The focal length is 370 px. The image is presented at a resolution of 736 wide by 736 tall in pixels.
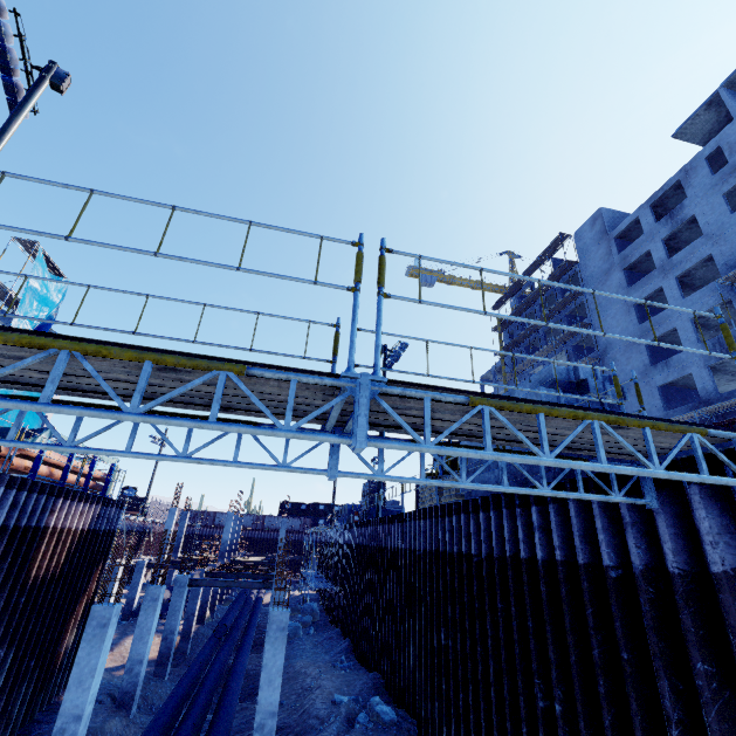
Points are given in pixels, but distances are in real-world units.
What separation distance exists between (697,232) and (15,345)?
143ft

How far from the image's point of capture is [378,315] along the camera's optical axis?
311 centimetres

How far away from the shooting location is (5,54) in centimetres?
1037

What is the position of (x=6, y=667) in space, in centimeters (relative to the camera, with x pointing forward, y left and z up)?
(1093, 1057, -876)

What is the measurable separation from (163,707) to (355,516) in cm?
1636

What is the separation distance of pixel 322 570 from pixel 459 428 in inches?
1442

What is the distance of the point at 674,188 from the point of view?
32.6 m

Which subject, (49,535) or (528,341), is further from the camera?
(528,341)

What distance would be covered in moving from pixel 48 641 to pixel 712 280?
46.8 m

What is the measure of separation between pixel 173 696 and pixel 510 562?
491 inches

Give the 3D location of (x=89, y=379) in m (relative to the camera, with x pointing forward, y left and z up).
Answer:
(3.26, 2.42, -0.10)

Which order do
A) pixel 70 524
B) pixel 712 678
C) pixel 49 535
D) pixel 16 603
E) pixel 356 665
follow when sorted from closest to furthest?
pixel 712 678 < pixel 16 603 < pixel 49 535 < pixel 70 524 < pixel 356 665

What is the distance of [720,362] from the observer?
2629 centimetres

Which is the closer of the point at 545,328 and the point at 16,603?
the point at 16,603

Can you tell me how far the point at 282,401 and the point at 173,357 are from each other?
1136 millimetres

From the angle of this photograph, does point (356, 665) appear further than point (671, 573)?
Yes

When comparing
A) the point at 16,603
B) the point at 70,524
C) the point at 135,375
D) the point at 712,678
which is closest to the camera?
the point at 135,375

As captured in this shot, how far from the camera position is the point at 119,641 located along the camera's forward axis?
22448mm

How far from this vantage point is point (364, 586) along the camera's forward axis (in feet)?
61.0

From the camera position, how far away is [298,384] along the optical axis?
9.98ft

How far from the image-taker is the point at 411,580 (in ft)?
41.6

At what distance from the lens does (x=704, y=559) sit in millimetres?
4147

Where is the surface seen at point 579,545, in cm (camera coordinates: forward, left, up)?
(571, -323, -272)
